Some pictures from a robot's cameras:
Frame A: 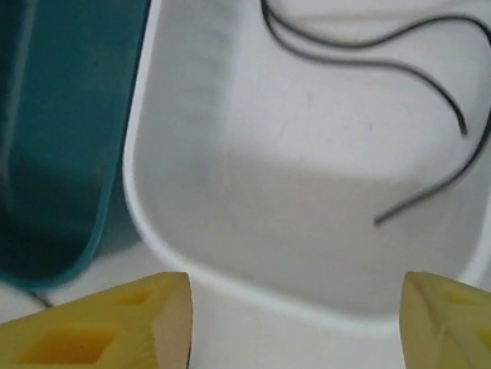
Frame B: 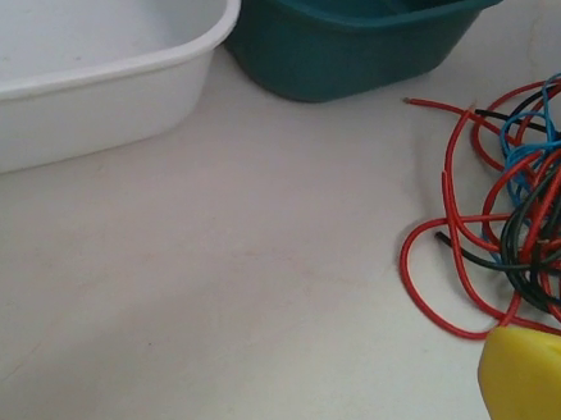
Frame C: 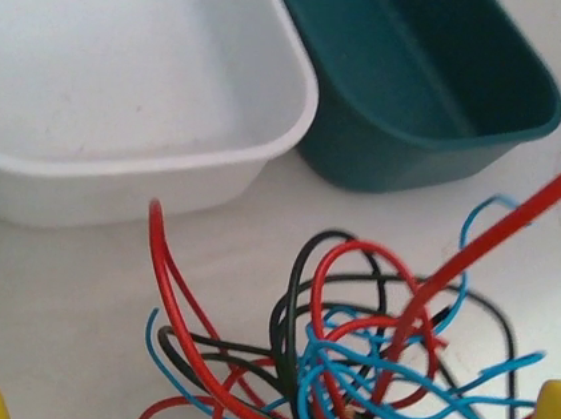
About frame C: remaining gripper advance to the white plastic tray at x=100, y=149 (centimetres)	17.4
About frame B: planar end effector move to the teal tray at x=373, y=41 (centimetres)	right by 7.0, up by 2.3
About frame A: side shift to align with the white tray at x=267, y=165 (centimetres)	left by 1.5
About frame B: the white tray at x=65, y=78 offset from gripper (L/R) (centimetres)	left by 5.5
